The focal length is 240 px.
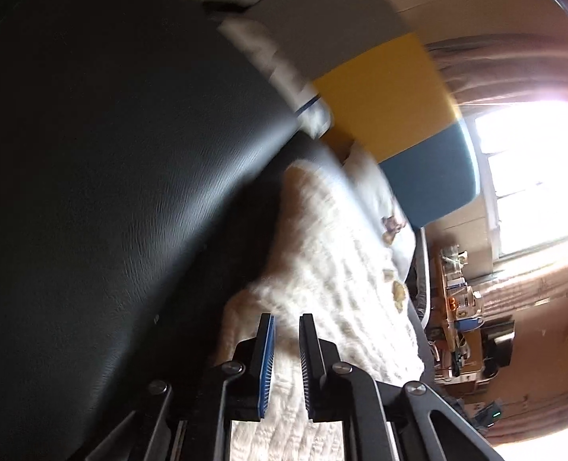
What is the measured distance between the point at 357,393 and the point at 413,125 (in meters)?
0.879

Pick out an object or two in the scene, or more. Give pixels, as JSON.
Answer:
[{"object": "bright window", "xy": [543, 176]}, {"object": "sweater", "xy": [332, 264]}]

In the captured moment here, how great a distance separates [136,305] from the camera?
10.6 centimetres

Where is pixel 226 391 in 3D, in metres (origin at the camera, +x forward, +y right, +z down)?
(0.063, -0.018, 0.049)

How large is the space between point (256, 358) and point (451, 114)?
0.973 m

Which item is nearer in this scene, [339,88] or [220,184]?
[220,184]

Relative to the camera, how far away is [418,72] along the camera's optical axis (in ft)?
1.983

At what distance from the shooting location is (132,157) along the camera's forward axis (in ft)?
0.426

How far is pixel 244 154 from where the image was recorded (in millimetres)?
216

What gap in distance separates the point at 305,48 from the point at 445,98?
0.516 meters

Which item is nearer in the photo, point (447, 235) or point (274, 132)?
point (274, 132)

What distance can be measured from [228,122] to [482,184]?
1.437 meters

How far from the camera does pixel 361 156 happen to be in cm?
77.3

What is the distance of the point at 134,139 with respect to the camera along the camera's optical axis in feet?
0.438

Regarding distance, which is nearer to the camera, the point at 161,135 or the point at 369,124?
the point at 161,135

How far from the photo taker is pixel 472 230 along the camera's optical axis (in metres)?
1.193

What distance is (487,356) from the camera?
5.225 ft

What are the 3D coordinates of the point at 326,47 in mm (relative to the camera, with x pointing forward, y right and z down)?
(600, 127, -578)
